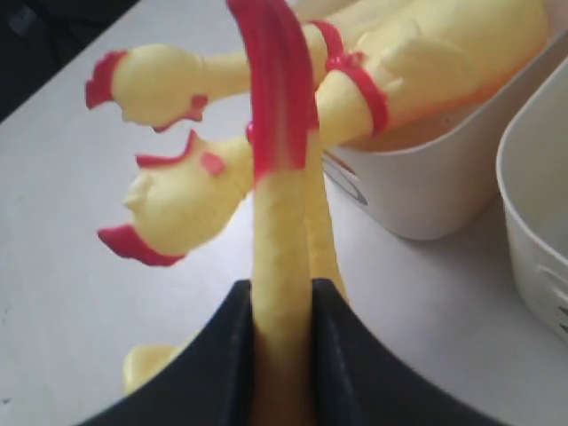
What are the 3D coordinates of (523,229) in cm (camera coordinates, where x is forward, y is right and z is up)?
(20.2, 11.0, -1.6)

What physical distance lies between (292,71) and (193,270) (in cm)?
37.3

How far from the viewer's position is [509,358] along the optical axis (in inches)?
11.75

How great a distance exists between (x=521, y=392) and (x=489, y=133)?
0.171 meters

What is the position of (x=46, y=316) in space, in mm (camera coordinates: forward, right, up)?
(490, -262, -135)

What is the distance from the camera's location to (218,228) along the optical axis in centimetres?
23.2

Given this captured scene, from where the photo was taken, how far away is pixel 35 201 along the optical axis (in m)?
0.604

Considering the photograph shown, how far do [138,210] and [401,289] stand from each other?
0.220 m

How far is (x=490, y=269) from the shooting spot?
13.04 inches

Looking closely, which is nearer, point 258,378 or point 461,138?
point 258,378

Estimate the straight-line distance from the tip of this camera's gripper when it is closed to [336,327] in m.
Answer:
0.034

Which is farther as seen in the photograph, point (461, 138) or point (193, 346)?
point (461, 138)

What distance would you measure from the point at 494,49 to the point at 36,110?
2.356 feet

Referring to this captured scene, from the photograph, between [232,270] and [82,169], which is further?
[82,169]

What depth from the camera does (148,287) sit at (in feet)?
1.482

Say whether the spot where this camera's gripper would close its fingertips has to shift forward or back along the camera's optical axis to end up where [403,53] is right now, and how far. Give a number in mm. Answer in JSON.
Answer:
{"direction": "forward", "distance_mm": 106}

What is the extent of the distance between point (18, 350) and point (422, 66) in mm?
502

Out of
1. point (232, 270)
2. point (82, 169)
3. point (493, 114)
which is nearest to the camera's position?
point (493, 114)

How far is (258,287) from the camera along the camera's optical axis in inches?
3.71

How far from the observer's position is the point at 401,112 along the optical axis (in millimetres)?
235

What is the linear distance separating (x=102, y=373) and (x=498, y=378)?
345mm

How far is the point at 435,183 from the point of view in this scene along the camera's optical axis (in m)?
0.274

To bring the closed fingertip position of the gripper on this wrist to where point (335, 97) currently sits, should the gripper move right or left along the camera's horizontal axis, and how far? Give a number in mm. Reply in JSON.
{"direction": "right", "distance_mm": 27}

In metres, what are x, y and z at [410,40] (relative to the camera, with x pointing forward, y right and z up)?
(0.226, 0.066, 0.079)

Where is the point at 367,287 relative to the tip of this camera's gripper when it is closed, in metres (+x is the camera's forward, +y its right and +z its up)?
(0.241, 0.069, -0.043)

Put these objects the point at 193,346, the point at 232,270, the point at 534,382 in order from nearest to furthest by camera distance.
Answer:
the point at 193,346 < the point at 534,382 < the point at 232,270

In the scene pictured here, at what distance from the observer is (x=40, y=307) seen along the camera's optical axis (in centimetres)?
50.1
